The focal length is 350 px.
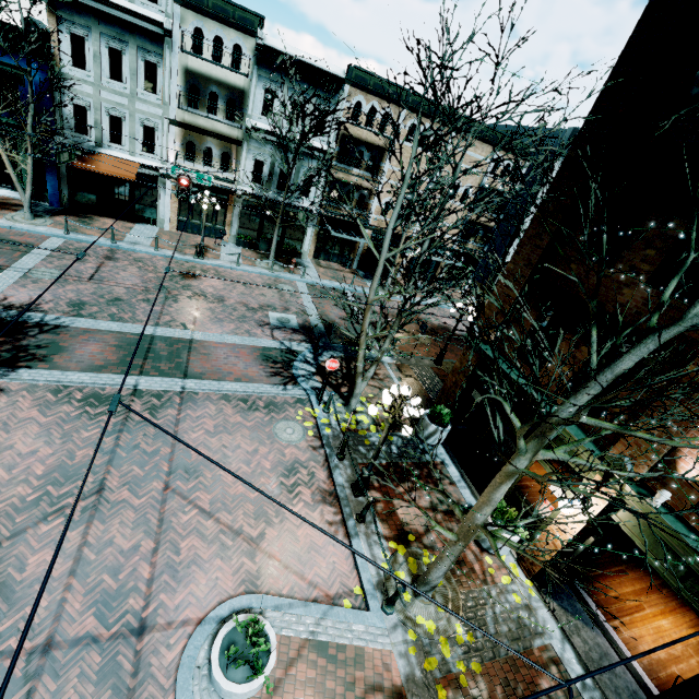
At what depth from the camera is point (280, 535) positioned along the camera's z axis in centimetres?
809

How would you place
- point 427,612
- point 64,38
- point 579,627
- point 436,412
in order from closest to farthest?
point 427,612, point 579,627, point 436,412, point 64,38

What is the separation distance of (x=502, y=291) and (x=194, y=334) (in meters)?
11.3

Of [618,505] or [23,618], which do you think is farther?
[23,618]

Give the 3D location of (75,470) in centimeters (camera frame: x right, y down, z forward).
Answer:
(-625, 276, 798)

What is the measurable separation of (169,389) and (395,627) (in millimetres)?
8796

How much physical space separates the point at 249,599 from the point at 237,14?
25328 millimetres

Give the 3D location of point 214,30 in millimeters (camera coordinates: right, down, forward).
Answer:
(-7074, -16753, 18328)

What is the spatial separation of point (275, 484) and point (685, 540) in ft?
27.4

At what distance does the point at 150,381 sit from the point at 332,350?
749 cm

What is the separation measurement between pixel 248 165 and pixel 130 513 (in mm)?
20944

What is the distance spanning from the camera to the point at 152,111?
19328 mm

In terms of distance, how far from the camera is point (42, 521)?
6930 mm

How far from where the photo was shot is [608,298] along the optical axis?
7.88 metres

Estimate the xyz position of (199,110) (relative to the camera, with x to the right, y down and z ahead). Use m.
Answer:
(-8.59, -13.65, 19.98)

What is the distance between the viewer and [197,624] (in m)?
6.30

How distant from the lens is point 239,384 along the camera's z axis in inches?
476

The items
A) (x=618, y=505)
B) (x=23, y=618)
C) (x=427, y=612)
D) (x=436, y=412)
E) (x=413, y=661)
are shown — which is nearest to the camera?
(x=618, y=505)

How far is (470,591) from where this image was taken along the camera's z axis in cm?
816

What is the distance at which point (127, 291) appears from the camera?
49.5 ft

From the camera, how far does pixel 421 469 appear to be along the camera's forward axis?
36.4 feet

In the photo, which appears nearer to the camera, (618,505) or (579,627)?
(618,505)

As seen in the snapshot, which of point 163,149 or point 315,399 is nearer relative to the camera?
point 315,399
